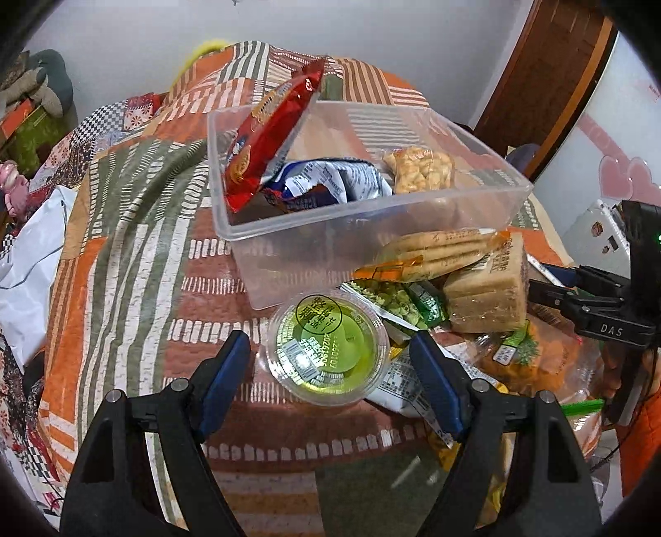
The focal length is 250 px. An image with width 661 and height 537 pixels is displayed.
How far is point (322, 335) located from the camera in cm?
11.4

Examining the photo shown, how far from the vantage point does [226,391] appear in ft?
0.266

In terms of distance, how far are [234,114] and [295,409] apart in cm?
22.5

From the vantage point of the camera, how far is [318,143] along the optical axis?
9.89 inches

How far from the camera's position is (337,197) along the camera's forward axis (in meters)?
0.149

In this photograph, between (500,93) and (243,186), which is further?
(500,93)

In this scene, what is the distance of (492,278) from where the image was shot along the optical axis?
129 millimetres

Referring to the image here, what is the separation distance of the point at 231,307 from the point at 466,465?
6.02 inches

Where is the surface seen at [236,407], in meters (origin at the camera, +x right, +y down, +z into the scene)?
(-0.050, 0.075, 0.114)

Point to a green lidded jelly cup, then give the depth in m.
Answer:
[326, 347], 0.111 m

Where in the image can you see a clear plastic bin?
[414, 198]

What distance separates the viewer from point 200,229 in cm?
18.7

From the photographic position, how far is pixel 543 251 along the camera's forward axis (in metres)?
0.241

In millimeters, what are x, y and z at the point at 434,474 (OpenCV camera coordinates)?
(56, 113, 95)

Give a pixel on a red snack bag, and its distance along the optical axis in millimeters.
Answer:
(269, 136), 140 millimeters

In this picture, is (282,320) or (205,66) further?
(205,66)

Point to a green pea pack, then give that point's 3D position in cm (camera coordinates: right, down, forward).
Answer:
(397,301), at (3.8, 2.0, 14.2)

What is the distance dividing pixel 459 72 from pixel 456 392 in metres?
2.232

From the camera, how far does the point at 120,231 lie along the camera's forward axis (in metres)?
0.162

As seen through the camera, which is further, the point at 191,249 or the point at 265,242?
the point at 191,249

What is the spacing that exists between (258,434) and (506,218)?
0.263 meters

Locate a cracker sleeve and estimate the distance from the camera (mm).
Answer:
(437, 253), 127 mm
